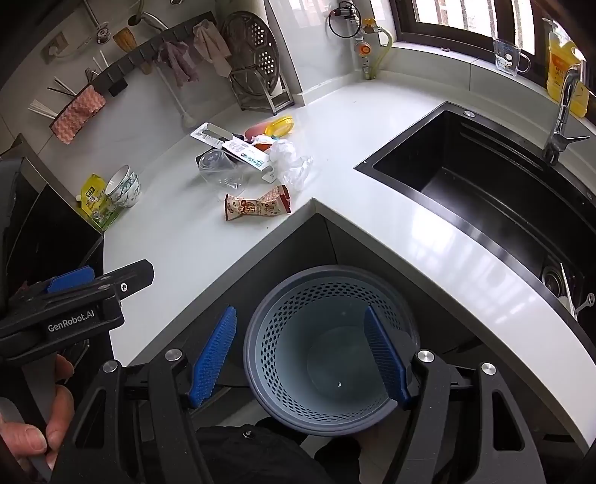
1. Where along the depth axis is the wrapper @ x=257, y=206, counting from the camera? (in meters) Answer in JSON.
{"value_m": 0.361}
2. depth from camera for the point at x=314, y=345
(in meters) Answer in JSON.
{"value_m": 0.535}
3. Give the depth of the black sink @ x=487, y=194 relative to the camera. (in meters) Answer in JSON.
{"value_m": 0.488}
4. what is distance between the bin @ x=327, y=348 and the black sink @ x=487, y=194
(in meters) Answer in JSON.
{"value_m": 0.623}
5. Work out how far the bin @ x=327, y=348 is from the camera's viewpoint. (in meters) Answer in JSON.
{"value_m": 0.531}
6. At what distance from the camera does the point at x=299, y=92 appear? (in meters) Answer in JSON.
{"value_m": 0.594}
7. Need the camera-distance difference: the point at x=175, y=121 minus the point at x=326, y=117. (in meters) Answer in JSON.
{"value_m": 0.093}
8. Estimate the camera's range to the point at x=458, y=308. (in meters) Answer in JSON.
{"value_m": 0.221}
